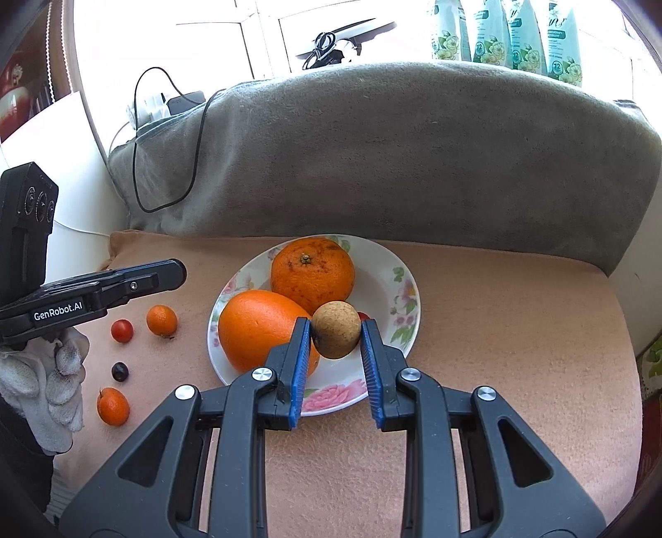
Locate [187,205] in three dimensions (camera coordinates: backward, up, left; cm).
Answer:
(-31.4, 7.9, 20.6)

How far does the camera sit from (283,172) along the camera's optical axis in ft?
0.747

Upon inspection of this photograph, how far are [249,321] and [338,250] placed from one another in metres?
0.093

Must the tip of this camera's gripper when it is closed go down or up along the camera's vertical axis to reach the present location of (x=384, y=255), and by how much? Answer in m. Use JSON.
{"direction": "up", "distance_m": 0.042}

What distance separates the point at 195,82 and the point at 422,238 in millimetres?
940

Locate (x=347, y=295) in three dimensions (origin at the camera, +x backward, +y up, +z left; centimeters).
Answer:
(-20.4, -2.7, -1.2)

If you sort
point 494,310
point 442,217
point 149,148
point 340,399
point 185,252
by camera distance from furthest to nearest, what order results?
point 185,252 → point 149,148 → point 442,217 → point 494,310 → point 340,399

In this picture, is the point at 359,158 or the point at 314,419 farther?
the point at 359,158

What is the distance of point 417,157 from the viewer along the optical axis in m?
0.188

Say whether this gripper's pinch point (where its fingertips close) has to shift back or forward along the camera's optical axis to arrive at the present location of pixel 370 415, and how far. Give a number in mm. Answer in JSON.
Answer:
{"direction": "forward", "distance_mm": 24}

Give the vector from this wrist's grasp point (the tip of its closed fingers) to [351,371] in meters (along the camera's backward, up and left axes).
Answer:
(-0.039, -0.041, -0.012)

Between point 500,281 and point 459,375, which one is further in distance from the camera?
point 500,281

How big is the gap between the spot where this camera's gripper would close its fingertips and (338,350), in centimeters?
1.8

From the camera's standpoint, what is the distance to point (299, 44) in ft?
2.451

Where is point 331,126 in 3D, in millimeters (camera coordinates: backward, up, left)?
(-188, 111, 1)

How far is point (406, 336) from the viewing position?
16.6 centimetres

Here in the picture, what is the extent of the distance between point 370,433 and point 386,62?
0.897ft

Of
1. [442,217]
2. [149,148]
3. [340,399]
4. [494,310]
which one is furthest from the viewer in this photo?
[149,148]

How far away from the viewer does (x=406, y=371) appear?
80 mm

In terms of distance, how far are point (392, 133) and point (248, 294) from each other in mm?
163

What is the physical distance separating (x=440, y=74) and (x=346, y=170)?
117mm

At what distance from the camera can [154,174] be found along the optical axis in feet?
0.933

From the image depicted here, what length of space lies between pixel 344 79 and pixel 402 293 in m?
0.178

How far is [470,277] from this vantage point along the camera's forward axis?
21.5 cm

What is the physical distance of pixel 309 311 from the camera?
7.52 inches

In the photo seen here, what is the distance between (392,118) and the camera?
17.1 centimetres

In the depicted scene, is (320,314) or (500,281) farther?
(500,281)
